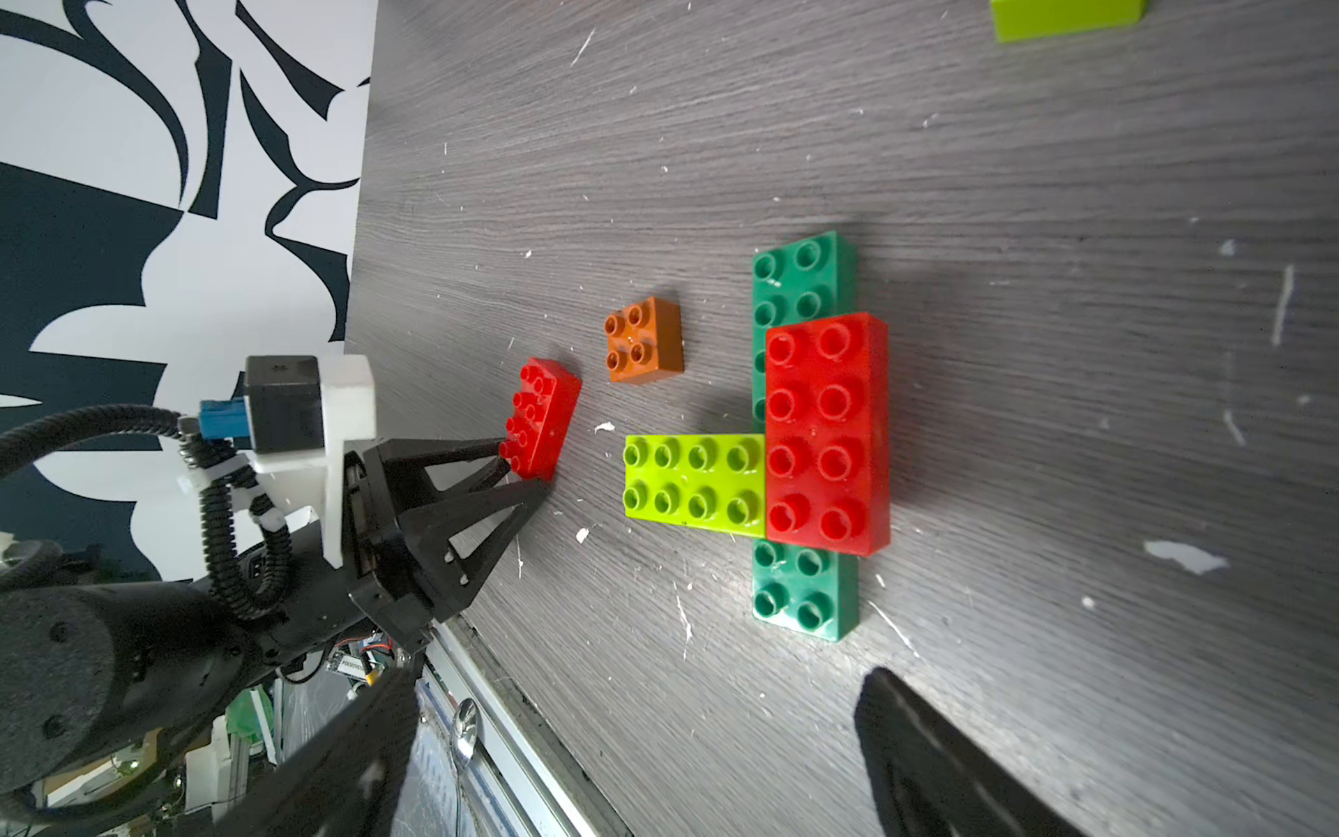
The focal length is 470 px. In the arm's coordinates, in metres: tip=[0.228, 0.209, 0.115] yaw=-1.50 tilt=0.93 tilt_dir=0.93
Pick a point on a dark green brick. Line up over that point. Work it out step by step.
Dark green brick: at (803, 587)
Spot straight below the gripper: (829, 605)
Offset right in the picture ≈ -0.009 m
Offset up in the picture ≈ 0.004 m
Picture right, in the arm's axes = (cos(yaw), sin(yaw)) = (cos(-1.50), sin(-1.50)) = (0.071, -0.997)
Picture up, in the arm's axes = (-sin(yaw), cos(yaw)) = (0.997, 0.071)
Move = offset right · picture right + offset up · picture up = -0.009 · (0.071, -0.997) + 0.004 · (0.997, 0.071) = (0.003, 0.009) m
Target = tip + move = (0.228, 0.209) + (0.003, 0.009) = (0.231, 0.218) m
Distance to move = √(0.003² + 0.009²) = 0.009 m
Lined up to begin with (within 0.02 m)? 0.009 < 0.02, so yes
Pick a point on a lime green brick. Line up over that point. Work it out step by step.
Lime green brick: at (692, 483)
Spot straight below the gripper: (829, 605)
Offset right in the picture ≈ -0.043 m
Offset up in the picture ≈ 0.036 m
Picture right, in the arm's axes = (cos(yaw), sin(yaw)) = (cos(-1.50), sin(-1.50)) = (0.071, -0.997)
Picture up, in the arm's axes = (-sin(yaw), cos(yaw)) = (0.997, 0.071)
Move = offset right · picture right + offset up · picture up = -0.043 · (0.071, -0.997) + 0.036 · (0.997, 0.071) = (0.033, 0.045) m
Target = tip + move = (0.228, 0.209) + (0.033, 0.045) = (0.261, 0.254) m
Distance to move = √(0.033² + 0.045²) = 0.056 m
Lined up to begin with (within 0.02 m)? 0.056 ≥ 0.02, so no
